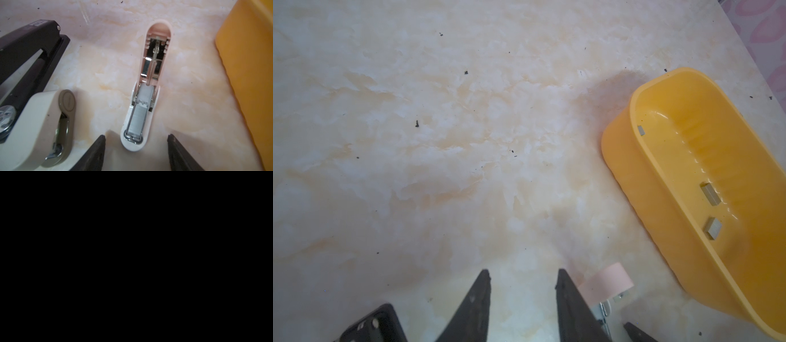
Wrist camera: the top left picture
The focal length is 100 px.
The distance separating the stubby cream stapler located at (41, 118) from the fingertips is 81 mm.
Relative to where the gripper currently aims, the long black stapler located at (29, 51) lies 123 mm to the left and 70 mm up.
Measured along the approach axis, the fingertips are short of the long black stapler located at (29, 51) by 56 mm.
